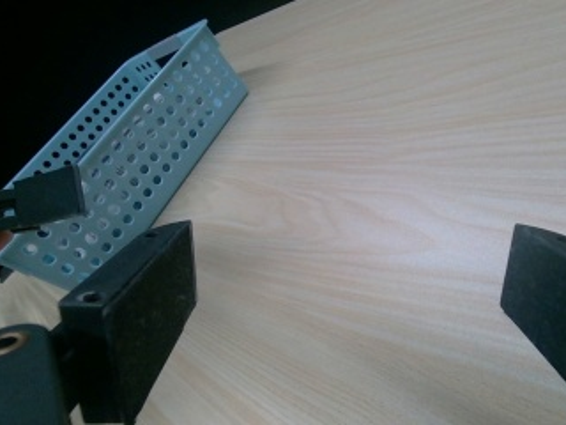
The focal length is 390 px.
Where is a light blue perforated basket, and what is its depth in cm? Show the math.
Pixel: (135, 139)
Opposite edges: (16, 270), (221, 57)
Apparent size = √((221 − 16)² + (270 − 57)²) = 296 px
Actual size ≈ 26.7 cm
Distance from the camera = focal length × actual size ÷ apparent size = 390 × 26.7 ÷ 296 = 35.2 cm
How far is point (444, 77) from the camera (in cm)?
25.4
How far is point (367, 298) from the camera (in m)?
0.18
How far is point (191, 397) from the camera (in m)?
0.21
